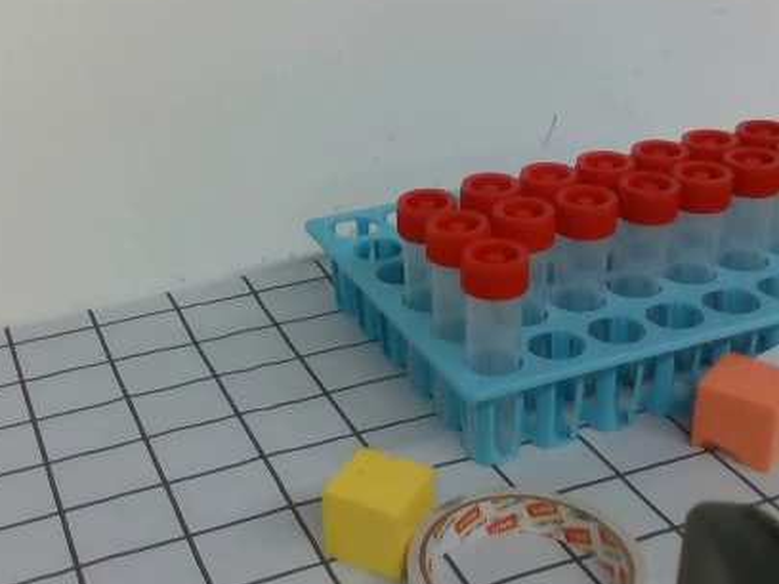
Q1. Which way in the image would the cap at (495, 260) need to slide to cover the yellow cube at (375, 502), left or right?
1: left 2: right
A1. 1: left

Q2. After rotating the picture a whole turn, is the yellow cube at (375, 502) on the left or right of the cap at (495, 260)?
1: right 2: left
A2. 2: left

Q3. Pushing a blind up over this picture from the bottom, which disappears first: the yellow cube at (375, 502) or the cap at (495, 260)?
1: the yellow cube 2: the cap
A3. 1: the yellow cube

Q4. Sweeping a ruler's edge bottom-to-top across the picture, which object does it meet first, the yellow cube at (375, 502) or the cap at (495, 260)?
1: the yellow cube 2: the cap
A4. 1: the yellow cube

